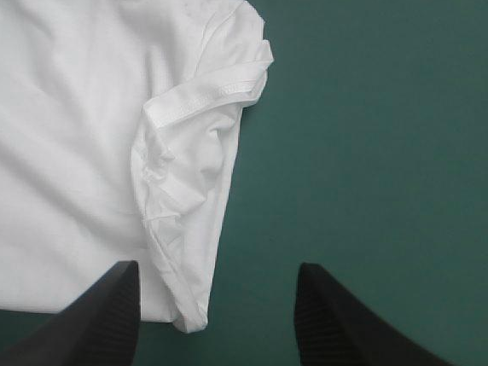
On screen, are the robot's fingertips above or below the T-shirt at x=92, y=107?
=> Below
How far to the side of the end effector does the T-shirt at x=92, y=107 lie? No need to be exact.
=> Left: 10 centimeters
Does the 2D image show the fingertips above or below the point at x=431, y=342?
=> Above
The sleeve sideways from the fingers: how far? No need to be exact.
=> Left: 3 centimeters
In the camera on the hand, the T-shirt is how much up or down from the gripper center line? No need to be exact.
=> Up: 1 centimeter
